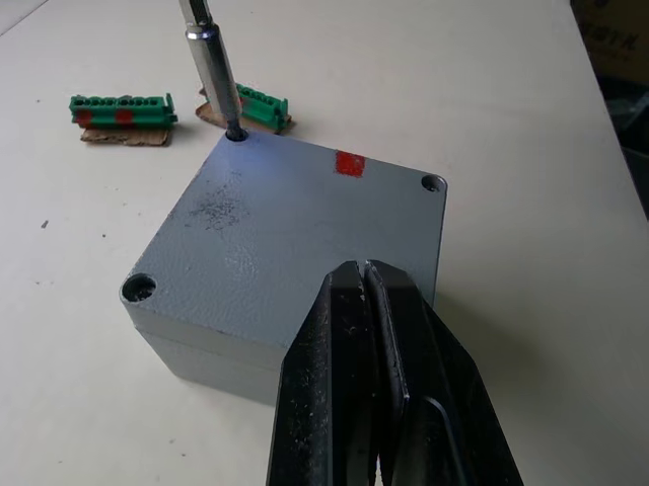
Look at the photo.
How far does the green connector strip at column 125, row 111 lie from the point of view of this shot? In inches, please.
7.8
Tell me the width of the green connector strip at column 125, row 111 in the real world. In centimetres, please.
1.6
